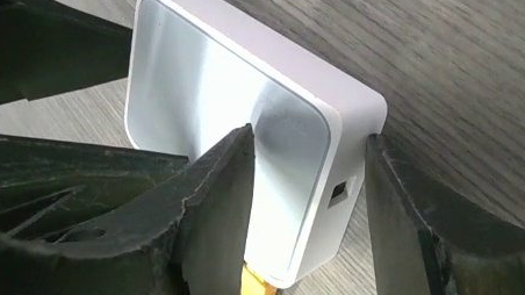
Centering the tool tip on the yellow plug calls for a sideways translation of 1.8 cm to the left.
